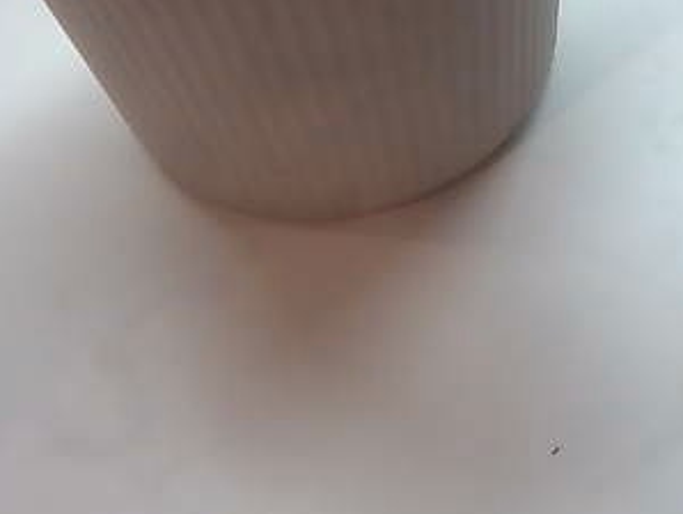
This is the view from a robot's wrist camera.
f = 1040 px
Operator: Okay, how far behind point (x=656, y=370) does point (x=95, y=180) sit (centimeters)?
Robot: ~9.9 centimeters
Operator: Point (x=145, y=370): less than 20 centimeters from camera? (yes/no)
Robot: no
Operator: Please verify whether the lens is less than 70 centimeters from point (x=250, y=191). (yes/no)
Robot: yes
Operator: How far does the camera sit from point (x=58, y=324) (centimeters)?
Robot: ~41.6 centimeters
Operator: depth from camera for point (x=264, y=290)
(Unit: centimeters)
Robot: ~40.6 centimeters
Operator: What distance separates point (x=74, y=184) from point (x=95, y=180) (centimeters)?
Robot: ~0.9 centimeters
Operator: Checking: how far is point (x=74, y=184) from my camera right now (centimeters)?
Robot: ~45.6 centimeters
Operator: Point (x=250, y=191) is how far from point (x=264, y=290) (centimeters)?
Robot: ~3.9 centimeters
